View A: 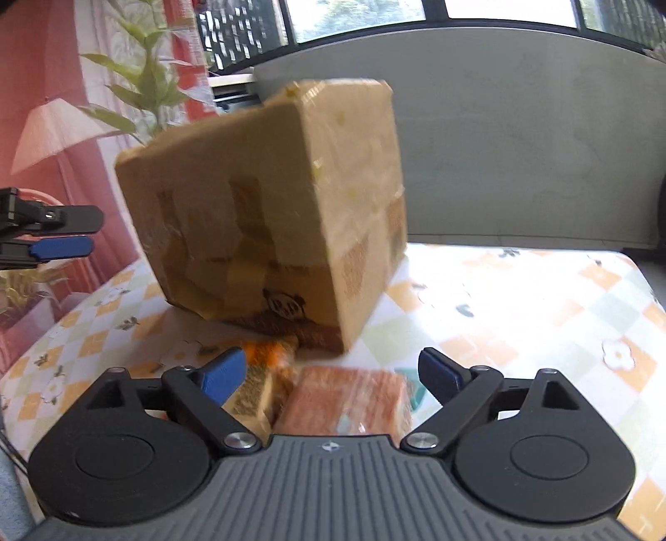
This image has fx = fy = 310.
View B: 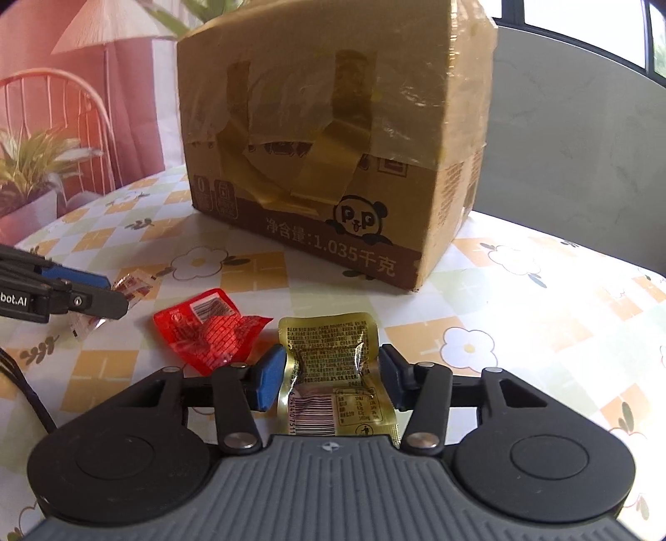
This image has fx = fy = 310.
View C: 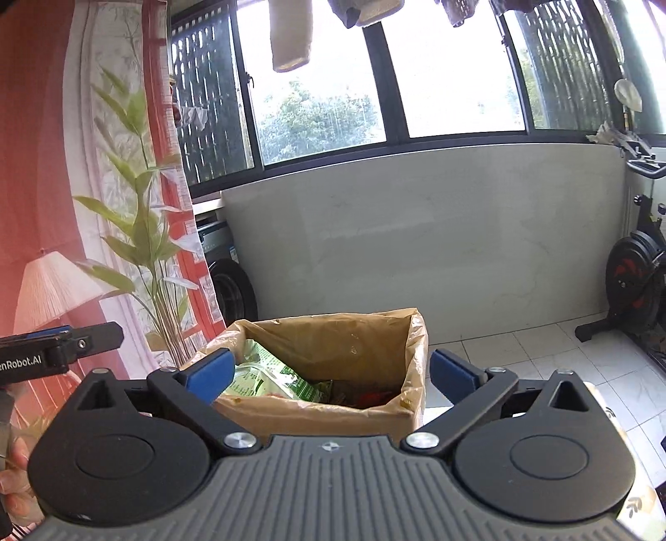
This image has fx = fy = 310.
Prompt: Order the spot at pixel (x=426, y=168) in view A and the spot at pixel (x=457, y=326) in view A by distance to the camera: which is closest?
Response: Looks like the spot at pixel (x=457, y=326) in view A.

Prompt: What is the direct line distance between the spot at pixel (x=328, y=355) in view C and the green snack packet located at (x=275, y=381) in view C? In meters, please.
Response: Looks like 0.104 meters.

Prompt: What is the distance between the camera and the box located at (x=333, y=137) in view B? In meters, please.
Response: That's 0.178 meters.

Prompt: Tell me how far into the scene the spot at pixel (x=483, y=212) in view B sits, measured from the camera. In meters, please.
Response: About 1.309 meters.

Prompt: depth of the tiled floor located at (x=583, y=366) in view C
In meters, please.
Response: The camera is 1.036 meters from the tiled floor located at (x=583, y=366) in view C.

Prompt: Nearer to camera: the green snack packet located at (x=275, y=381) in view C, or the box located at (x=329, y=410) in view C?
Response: The box is nearer.

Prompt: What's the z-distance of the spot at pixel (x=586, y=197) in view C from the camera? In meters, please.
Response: It's about 1.171 meters away.

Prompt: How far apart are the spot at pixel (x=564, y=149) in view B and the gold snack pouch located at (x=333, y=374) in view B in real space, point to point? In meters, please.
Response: 1.400 meters

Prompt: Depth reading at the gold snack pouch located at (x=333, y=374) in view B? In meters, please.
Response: That's 0.137 meters.

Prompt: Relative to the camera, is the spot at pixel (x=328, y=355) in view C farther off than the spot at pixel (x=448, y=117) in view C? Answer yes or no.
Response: no

